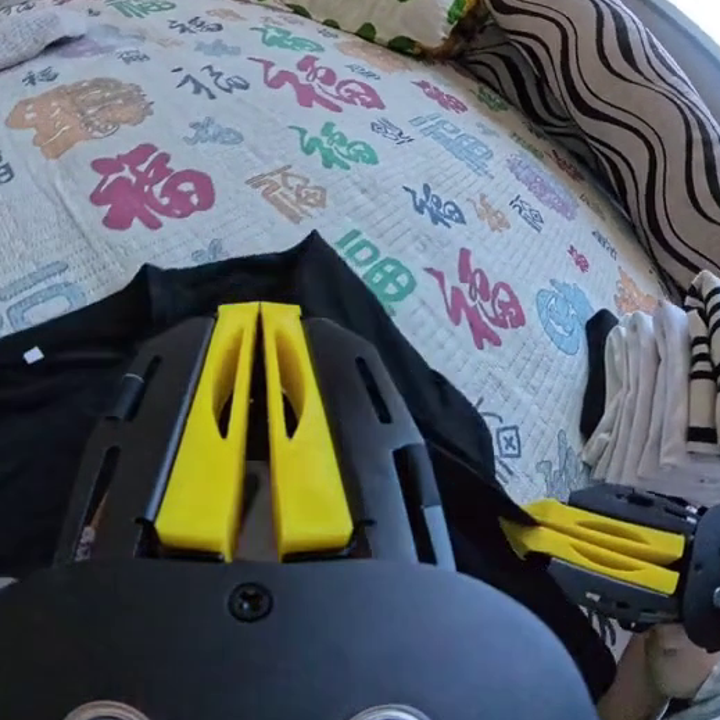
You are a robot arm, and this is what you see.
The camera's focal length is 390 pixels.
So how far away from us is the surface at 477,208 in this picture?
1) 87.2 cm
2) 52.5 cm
2

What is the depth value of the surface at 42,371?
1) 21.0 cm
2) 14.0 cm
1

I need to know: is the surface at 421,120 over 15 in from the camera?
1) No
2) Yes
2

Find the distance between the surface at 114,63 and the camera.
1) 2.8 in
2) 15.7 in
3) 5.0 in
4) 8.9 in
2

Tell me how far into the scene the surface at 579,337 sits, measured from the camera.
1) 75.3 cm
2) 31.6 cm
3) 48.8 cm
3

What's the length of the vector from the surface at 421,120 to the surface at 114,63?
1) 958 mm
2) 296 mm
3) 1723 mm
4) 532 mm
4

